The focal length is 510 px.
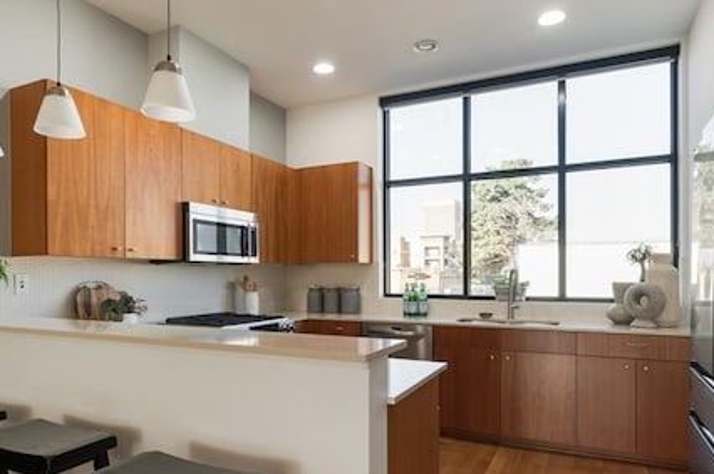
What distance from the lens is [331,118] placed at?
16.7 ft

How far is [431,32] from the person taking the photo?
145 inches

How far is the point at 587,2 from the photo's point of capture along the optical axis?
130 inches

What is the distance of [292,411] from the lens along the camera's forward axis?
1.43 meters

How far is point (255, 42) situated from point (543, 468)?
138 inches

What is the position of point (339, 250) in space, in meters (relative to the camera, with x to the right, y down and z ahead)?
(-0.16, 0.13, 4.57)

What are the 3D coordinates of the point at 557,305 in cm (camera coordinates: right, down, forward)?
(158, 55, 405)

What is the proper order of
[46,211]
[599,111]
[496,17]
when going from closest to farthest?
[46,211] → [496,17] → [599,111]

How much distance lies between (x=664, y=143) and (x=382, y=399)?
345cm

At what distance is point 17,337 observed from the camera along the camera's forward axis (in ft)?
6.55

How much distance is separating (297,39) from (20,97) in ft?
5.99

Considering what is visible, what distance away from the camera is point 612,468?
319cm

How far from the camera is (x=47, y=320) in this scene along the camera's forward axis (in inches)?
85.6

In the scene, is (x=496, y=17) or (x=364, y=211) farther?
(x=364, y=211)

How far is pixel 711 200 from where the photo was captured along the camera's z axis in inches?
72.6

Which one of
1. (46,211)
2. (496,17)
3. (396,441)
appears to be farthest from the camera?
(496,17)

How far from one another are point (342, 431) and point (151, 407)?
2.38 ft

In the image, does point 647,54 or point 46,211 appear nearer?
point 46,211

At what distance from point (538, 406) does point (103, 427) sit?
2.85m

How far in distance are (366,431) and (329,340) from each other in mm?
314

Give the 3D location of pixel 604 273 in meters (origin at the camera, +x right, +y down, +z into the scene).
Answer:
(1.91, 0.29, 3.97)

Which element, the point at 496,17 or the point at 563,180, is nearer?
the point at 496,17

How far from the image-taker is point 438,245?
15.1 ft
